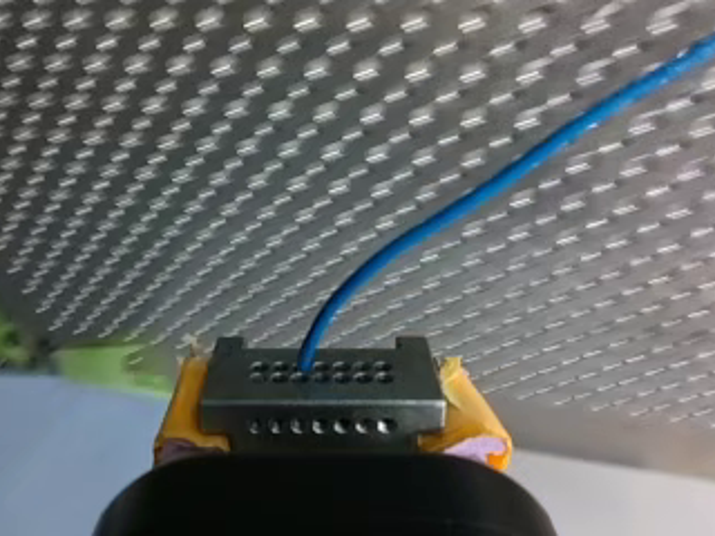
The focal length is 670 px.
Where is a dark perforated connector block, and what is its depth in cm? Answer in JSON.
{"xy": [360, 405], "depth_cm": 11.1}
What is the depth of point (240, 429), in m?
0.113
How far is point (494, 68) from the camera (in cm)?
24.4
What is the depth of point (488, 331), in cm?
35.7
